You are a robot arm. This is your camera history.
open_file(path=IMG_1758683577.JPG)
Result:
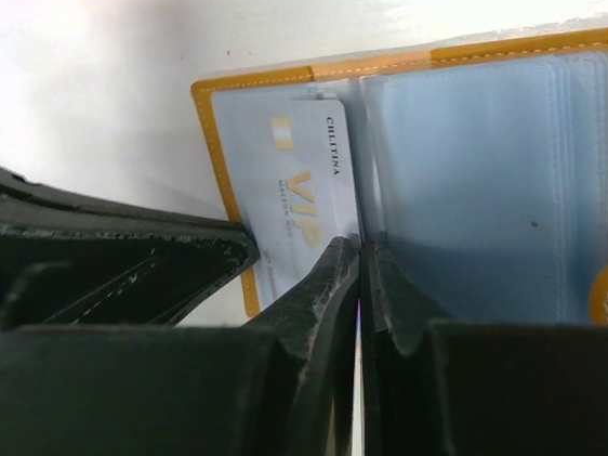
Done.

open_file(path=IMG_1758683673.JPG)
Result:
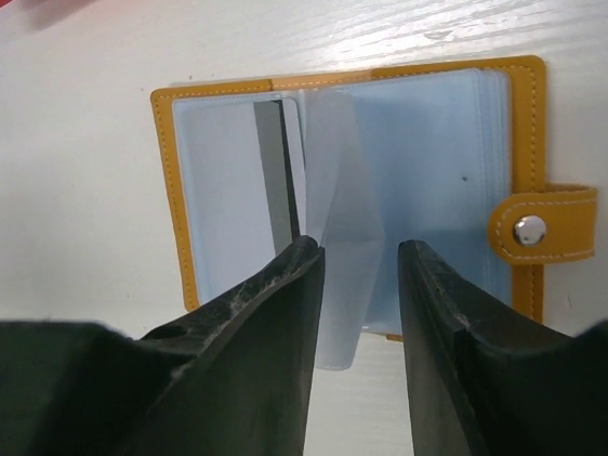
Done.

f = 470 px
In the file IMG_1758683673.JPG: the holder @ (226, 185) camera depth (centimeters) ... 20.4
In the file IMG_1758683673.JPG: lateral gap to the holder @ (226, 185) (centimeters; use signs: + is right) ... -5.9
